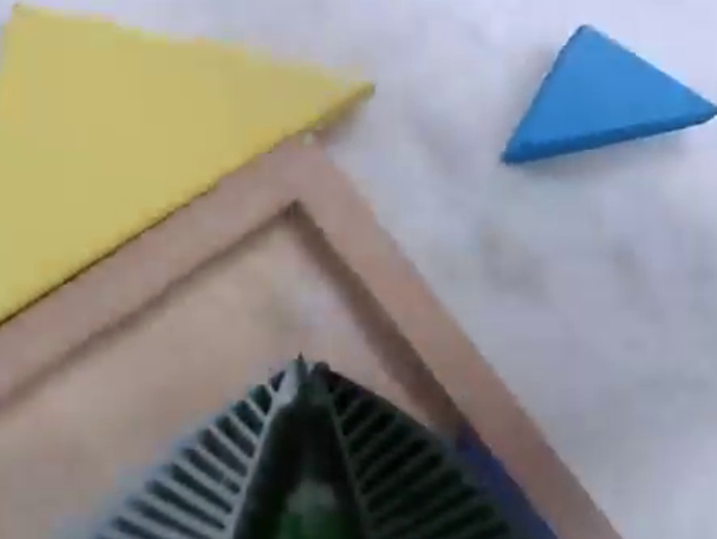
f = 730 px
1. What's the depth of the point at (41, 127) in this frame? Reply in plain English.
Along the camera's viewing axis, the point at (41, 127) is 13.1 centimeters out.
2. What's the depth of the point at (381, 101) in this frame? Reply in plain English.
Along the camera's viewing axis, the point at (381, 101) is 15.0 centimeters out.
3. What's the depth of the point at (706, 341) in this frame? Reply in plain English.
Along the camera's viewing axis, the point at (706, 341) is 14.9 centimeters out.
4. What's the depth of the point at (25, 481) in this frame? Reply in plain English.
Along the camera's viewing axis, the point at (25, 481) is 12.5 centimeters out.
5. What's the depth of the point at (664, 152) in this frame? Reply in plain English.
Along the camera's viewing axis, the point at (664, 152) is 15.7 centimeters out.
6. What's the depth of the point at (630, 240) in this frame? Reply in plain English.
Along the camera's viewing axis, the point at (630, 240) is 15.2 centimeters out.
